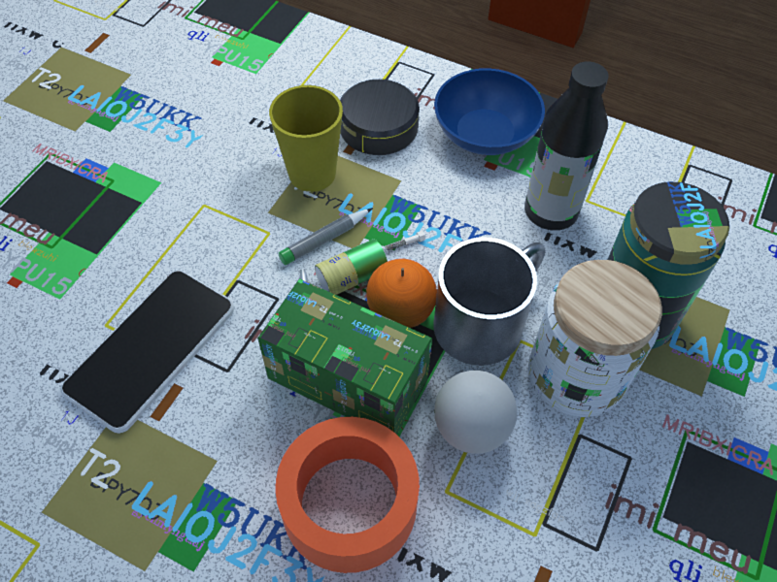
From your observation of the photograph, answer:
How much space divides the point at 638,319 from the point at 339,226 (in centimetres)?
30.6

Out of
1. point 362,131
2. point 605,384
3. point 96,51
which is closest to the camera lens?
point 605,384

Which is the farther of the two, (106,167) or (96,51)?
(96,51)

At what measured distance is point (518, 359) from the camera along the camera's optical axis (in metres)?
0.72

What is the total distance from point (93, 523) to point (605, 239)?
1.726ft

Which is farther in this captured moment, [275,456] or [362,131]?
[362,131]

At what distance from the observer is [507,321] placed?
0.66 m

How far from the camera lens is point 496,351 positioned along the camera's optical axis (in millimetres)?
698

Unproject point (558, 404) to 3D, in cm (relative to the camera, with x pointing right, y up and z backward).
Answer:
(14.3, -9.5, -67.7)

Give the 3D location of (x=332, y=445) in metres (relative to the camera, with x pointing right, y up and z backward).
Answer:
(-0.044, -0.122, -0.637)

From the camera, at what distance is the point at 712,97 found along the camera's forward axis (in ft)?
7.26

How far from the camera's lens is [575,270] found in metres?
0.62

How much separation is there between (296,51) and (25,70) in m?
0.31

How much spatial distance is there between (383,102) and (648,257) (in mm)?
348

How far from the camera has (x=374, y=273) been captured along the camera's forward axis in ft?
2.34

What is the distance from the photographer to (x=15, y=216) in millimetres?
801

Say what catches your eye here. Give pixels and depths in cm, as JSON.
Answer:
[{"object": "can", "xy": [379, 116], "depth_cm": 83.2}, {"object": "mug", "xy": [485, 291], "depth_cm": 75.3}]

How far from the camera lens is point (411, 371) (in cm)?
63.0
